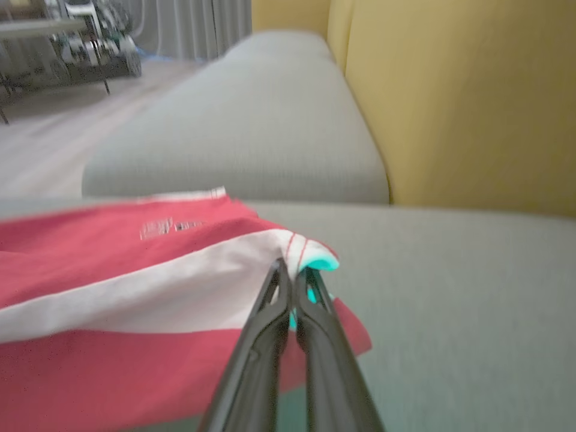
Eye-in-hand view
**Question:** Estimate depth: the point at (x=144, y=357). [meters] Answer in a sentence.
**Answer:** The distance between the lens and the point at (x=144, y=357) is 0.157 m.

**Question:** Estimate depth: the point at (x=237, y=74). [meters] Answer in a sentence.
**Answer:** The distance between the lens and the point at (x=237, y=74) is 0.912 m.

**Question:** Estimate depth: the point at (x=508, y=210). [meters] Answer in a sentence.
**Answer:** The distance between the lens and the point at (x=508, y=210) is 0.412 m.

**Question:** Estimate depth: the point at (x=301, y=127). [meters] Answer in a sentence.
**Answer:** The distance between the lens and the point at (x=301, y=127) is 0.580 m.

